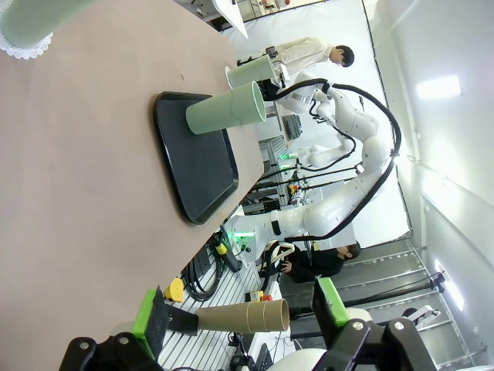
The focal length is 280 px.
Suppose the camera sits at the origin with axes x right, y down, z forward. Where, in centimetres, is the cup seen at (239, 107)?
-0.5, -15.9, 52.0
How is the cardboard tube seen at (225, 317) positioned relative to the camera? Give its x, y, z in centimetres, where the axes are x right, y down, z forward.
-4.2, 32.1, 66.7
